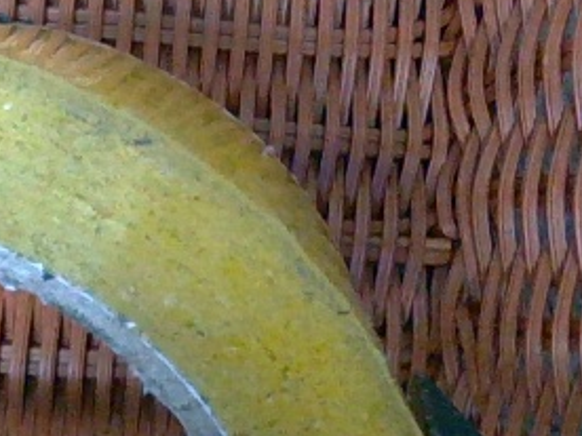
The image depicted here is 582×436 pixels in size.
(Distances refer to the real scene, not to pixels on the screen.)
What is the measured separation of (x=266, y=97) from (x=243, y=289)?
0.321 ft

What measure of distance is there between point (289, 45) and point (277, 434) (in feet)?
0.339

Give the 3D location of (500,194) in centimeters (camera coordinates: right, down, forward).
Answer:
(3.7, -0.4, 15.1)

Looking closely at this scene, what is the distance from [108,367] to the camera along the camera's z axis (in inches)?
6.11

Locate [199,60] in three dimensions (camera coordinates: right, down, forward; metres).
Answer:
(-0.018, -0.030, 0.158)

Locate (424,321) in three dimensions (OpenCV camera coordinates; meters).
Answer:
(0.025, 0.020, 0.161)

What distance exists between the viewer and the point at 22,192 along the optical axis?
0.062m

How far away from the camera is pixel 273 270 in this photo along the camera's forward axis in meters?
0.066

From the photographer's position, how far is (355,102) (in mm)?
161

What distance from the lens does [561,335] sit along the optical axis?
136 millimetres

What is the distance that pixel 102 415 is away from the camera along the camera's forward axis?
0.156 meters

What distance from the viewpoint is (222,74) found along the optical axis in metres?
0.157

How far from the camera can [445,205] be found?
0.161 metres

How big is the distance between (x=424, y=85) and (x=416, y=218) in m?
0.026

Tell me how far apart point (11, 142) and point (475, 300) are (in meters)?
0.111

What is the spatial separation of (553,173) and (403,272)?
0.035 meters

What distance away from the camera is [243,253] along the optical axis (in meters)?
0.065

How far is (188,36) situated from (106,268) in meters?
0.099
